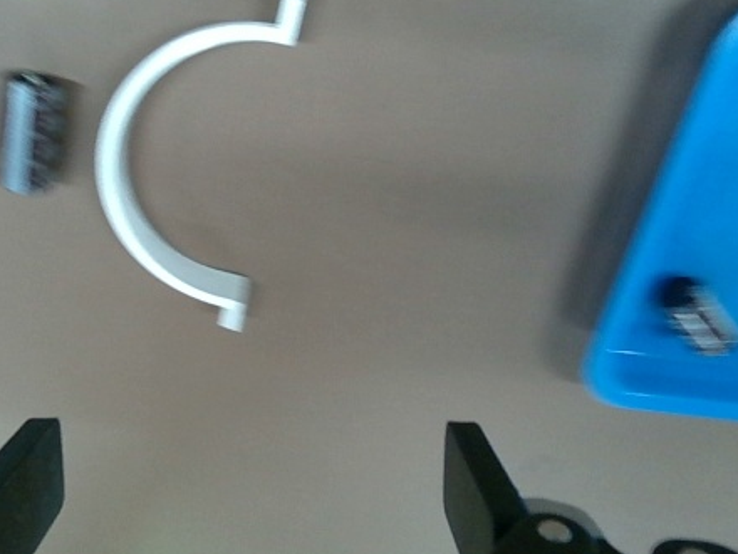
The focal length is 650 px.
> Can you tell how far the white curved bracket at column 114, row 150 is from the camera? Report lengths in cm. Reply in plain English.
In camera coordinates, the white curved bracket at column 114, row 150 has a depth of 35.5 centimetres.
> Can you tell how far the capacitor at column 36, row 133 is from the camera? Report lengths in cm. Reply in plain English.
In camera coordinates, the capacitor at column 36, row 133 has a depth of 34.3 centimetres.
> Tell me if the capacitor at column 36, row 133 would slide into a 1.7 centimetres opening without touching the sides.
No
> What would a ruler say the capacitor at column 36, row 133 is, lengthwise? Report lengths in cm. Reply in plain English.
The object referred to as the capacitor at column 36, row 133 is roughly 6.5 centimetres long.
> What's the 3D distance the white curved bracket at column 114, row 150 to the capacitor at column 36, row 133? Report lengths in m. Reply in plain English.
The distance separating the white curved bracket at column 114, row 150 and the capacitor at column 36, row 133 is roughly 0.041 metres.
